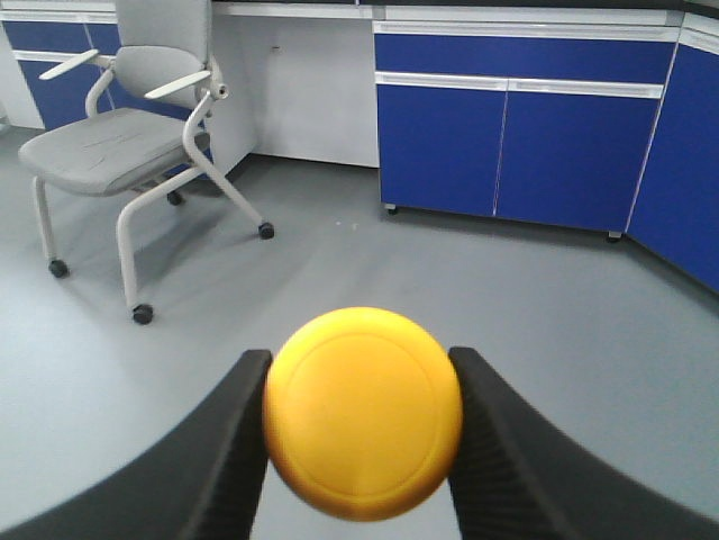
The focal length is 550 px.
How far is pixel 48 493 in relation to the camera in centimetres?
120.9

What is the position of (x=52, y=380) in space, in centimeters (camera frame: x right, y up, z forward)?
(-80.4, -34.0, 147.6)

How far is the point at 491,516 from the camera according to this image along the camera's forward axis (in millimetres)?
85

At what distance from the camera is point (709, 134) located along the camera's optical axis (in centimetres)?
137.8

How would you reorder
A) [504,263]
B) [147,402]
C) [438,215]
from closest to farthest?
[147,402] < [504,263] < [438,215]

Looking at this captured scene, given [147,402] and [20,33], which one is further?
[20,33]

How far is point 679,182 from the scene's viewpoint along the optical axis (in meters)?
1.505

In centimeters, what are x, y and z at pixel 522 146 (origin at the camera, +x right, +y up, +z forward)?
(49.4, 31.5, 167.5)

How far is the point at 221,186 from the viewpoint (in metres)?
1.761

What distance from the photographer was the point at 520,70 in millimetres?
1541

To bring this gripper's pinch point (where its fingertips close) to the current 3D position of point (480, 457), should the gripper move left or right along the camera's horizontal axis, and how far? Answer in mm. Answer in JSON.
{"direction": "right", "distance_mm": 20}

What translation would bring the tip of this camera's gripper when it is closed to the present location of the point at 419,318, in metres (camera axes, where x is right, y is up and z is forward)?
(0.174, -0.162, 1.459)

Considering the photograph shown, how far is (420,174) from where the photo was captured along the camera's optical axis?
184.8 cm

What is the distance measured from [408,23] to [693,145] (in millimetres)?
815

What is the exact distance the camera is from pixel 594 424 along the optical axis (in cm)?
127.2

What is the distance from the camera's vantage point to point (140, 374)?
1.473 meters

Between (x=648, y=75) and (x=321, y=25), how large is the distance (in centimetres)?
109.1

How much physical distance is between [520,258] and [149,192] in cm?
113.7

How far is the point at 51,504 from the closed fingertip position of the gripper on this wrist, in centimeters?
134.6

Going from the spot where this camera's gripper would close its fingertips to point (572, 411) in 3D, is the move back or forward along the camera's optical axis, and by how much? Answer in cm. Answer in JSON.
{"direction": "forward", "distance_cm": 118.5}

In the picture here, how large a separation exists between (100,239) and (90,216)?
0.640ft

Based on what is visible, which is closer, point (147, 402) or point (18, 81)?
point (147, 402)

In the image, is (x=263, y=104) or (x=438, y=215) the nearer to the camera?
(x=438, y=215)

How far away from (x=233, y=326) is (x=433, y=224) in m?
0.787

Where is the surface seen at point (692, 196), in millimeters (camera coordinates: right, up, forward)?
(881, 146, 1478)

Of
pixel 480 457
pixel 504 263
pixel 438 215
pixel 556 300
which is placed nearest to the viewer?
pixel 480 457

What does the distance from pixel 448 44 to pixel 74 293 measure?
4.487 ft
